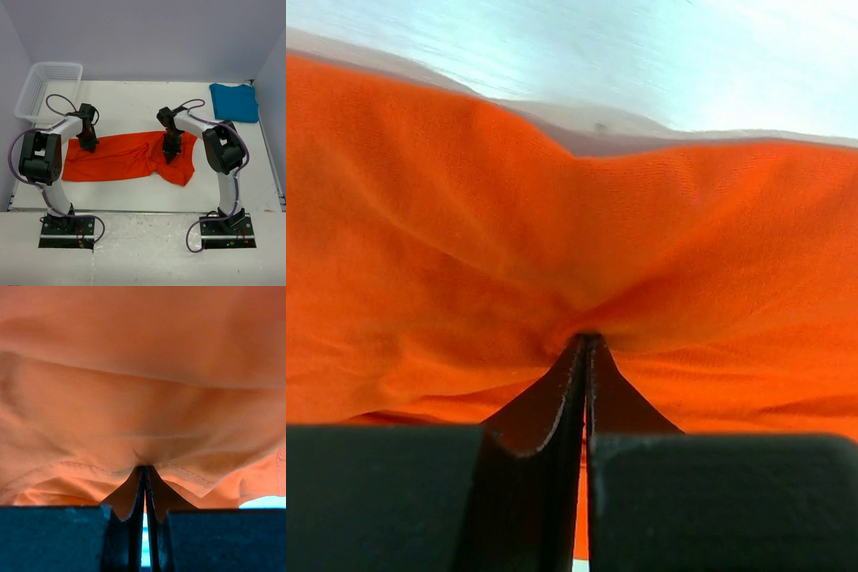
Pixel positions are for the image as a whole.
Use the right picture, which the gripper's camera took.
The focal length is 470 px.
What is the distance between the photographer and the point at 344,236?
0.410ft

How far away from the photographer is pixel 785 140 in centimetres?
10.8

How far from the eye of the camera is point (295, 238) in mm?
126

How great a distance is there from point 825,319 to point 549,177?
0.300 feet

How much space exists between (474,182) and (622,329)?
0.197ft

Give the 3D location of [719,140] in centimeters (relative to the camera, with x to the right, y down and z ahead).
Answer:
(3.6, -3.5, 11.0)

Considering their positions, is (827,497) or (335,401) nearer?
(827,497)

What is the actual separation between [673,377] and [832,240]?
64 millimetres

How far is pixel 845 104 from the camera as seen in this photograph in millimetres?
103

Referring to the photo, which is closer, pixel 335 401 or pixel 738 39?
pixel 738 39

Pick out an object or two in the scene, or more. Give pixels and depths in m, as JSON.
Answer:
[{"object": "orange-red t-shirt", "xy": [755, 238], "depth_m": 0.120}]

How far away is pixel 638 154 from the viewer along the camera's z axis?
11.2cm

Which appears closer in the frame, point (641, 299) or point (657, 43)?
point (657, 43)

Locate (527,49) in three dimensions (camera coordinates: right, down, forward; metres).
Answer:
(-0.010, -0.052, 0.102)

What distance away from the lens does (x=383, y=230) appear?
12.4 cm

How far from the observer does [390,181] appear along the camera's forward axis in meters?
0.116

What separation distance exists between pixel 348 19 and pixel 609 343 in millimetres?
104

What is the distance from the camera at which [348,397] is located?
154 mm
